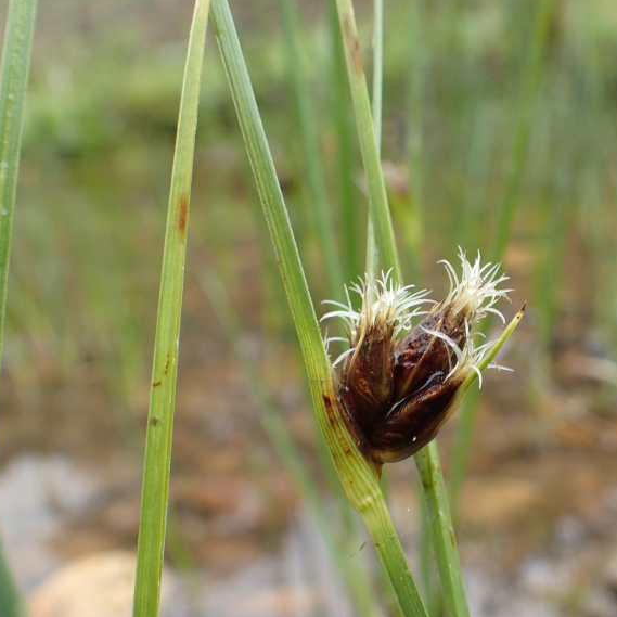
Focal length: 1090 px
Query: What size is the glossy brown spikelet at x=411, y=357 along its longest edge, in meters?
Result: Looks like 0.011m.
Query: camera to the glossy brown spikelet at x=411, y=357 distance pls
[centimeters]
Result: Close to 5.9cm.
